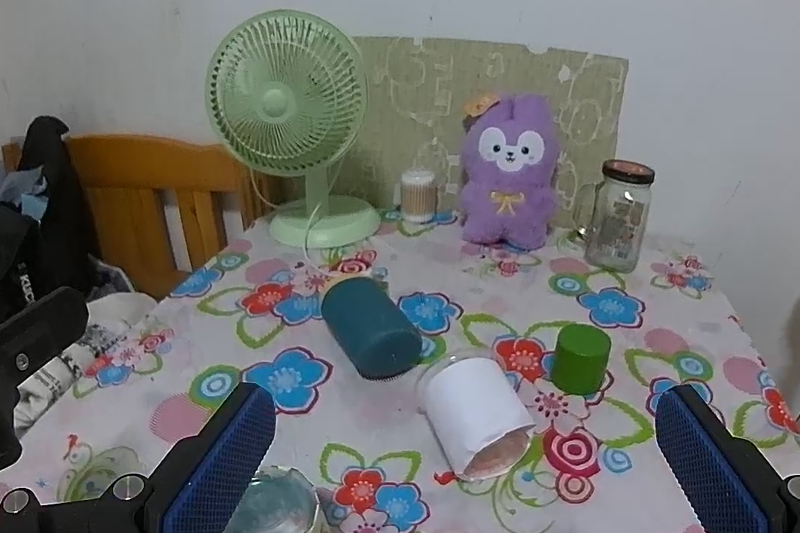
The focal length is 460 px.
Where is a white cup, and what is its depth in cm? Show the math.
Pixel: (478, 412)
Endpoints: (435, 437), (516, 393)
Size in pixels = √((516 - 435)² + (437 - 393)²) = 92 px
Real size ≈ 6.5 cm
Depth = focal length × real size / size in pixels = 460 × 6.5 / 92 = 32.5 cm
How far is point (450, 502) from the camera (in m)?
0.29
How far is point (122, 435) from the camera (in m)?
0.30
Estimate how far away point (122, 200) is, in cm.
80.2
